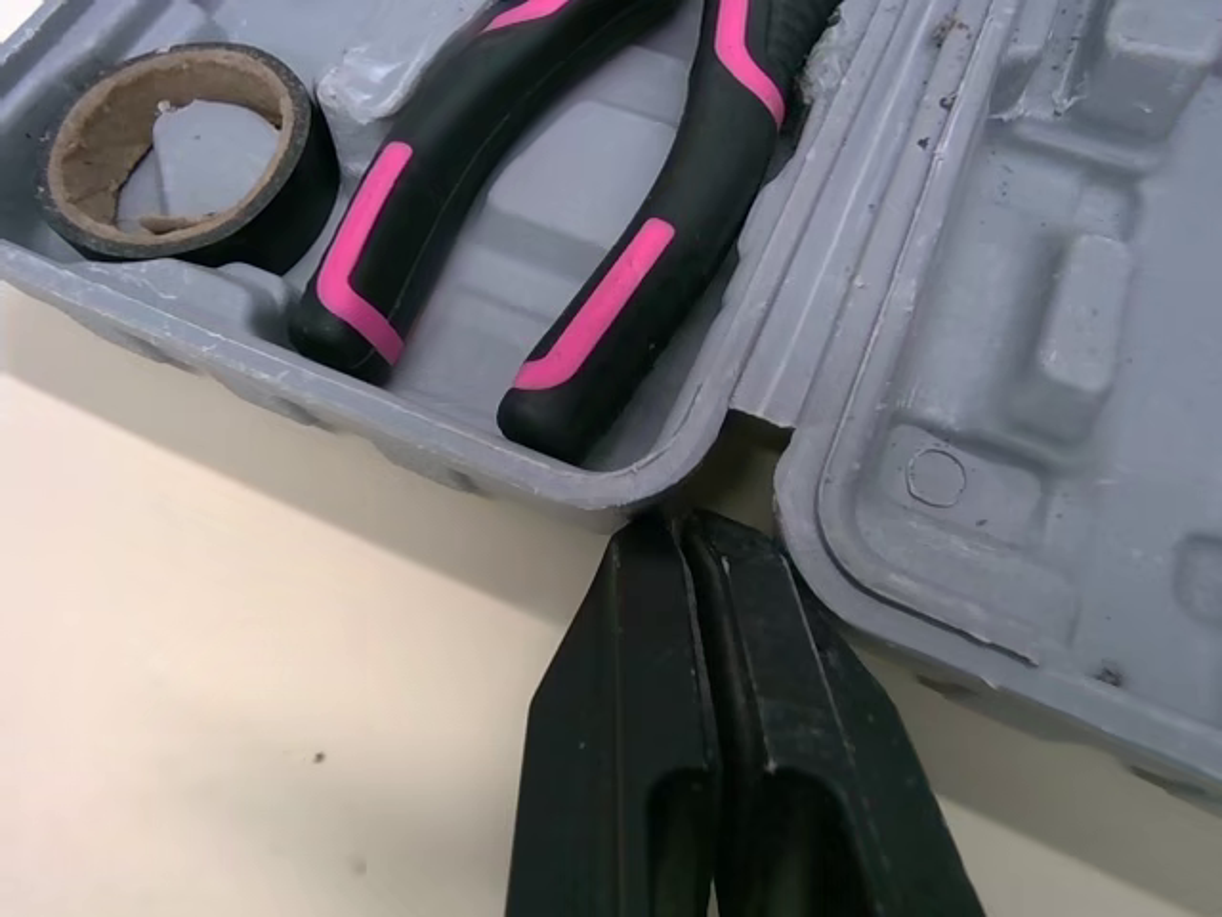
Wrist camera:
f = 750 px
depth check: the tape roll at (100, 144) vs the pink bit strip at (579, 339), which is farther
=> The tape roll.
Between the pink bit strip at (579, 339) and the tape roll at (100, 144), what's the distance?
=> ~8.6cm.
Could you tell me the width of the tape roll at (100, 144)?
=> ~4.1cm.
